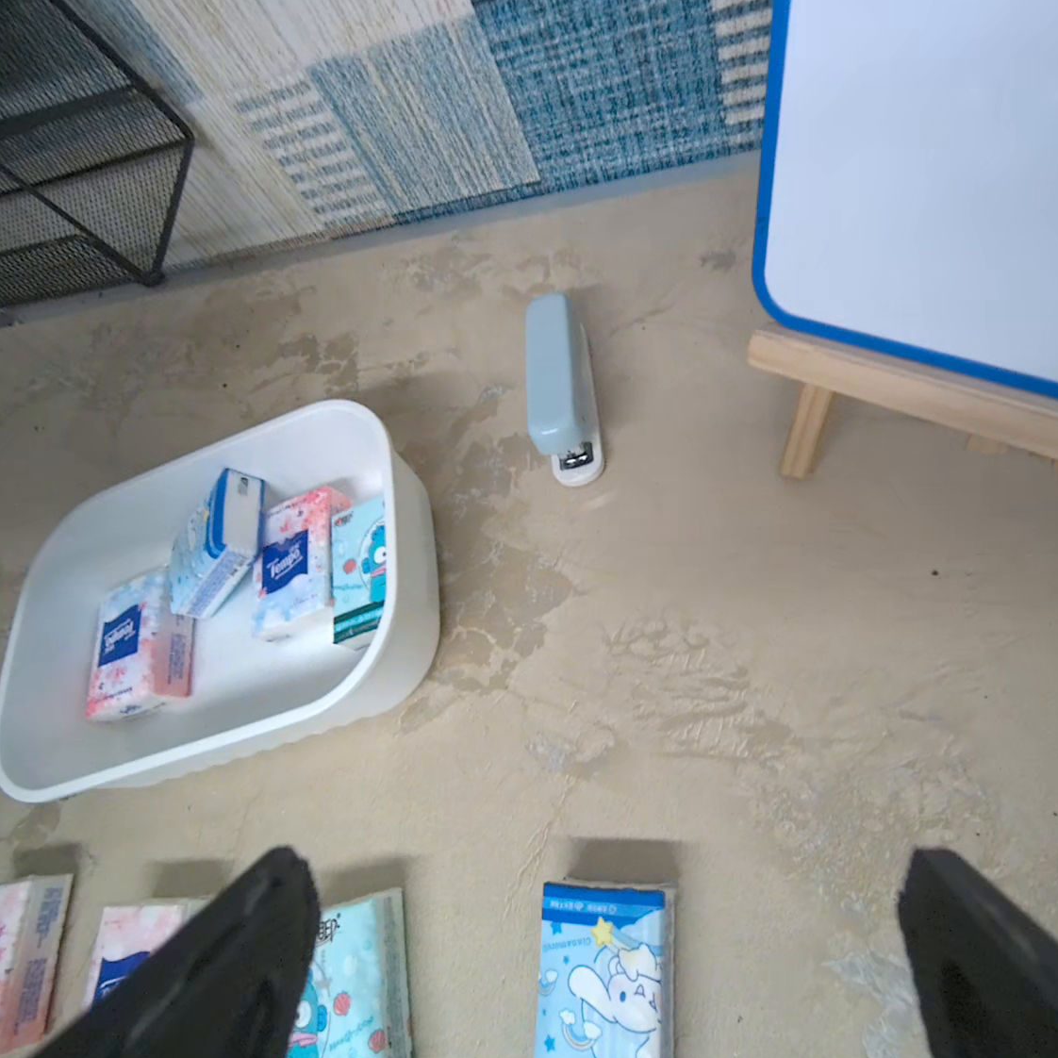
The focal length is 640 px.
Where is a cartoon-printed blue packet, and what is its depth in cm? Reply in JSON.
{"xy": [608, 928], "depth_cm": 25.3}
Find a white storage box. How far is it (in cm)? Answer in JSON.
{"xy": [269, 692], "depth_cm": 37.3}
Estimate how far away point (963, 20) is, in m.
0.179
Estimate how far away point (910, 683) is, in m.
0.281
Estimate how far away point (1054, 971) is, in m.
0.069
